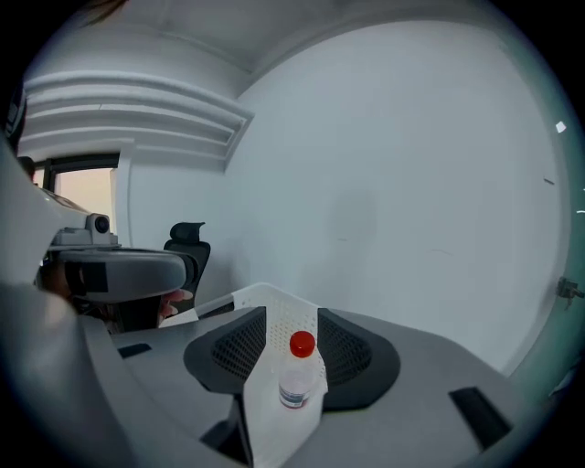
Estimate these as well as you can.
Prompt: Using depth, how far is the wall near column 402, row 201 from the spot at pixel column 301, row 204?
Response: 493 millimeters.

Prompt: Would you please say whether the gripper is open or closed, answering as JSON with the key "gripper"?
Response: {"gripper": "open"}

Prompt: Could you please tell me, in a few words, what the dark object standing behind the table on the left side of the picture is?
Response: A black office chair

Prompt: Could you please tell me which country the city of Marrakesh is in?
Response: Morocco

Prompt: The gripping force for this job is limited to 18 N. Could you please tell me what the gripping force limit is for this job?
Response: The gripping force limit is 18 N.

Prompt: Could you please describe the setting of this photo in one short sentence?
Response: It is an indoor room with plain white walls and a grey table.

Prompt: Estimate the camera's range to the wall near column 402, row 201.
Response: 452 millimeters.

Prompt: Would the spot at pixel column 283, row 186 be farther from the viewpoint than the spot at pixel column 244, row 271? (yes/no)
Response: No.

